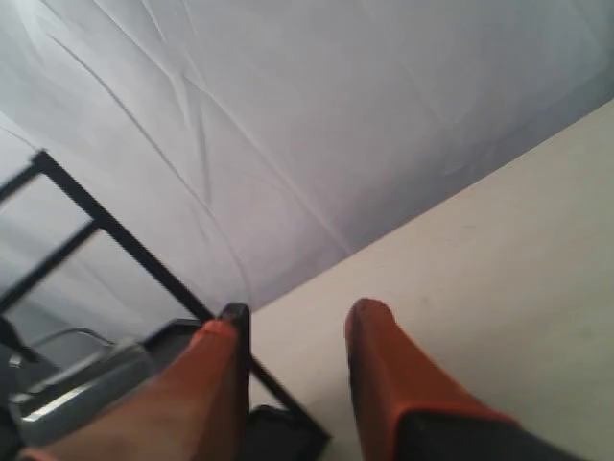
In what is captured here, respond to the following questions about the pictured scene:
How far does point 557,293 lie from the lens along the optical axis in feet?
1.48

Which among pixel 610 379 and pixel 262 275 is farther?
pixel 262 275

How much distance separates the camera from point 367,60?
658 millimetres

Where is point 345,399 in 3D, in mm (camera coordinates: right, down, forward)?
(44, 206, 525)

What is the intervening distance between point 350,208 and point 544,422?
0.45 m

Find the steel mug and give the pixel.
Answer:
[67,394]

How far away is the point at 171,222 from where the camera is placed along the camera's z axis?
768mm

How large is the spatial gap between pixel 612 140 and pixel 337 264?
422mm

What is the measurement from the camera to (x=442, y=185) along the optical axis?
2.440 ft

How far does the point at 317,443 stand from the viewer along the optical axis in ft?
1.54

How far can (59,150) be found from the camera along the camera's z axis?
0.74 meters

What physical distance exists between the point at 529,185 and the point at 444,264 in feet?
0.50

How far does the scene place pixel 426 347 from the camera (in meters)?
0.51

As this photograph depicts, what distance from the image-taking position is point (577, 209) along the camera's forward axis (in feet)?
1.73

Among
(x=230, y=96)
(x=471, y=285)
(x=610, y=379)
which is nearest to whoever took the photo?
(x=610, y=379)

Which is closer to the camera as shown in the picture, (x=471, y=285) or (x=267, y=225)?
(x=471, y=285)

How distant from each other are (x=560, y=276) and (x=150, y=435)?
48.5cm

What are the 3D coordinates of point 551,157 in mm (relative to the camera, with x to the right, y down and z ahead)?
(325, -72, 632)
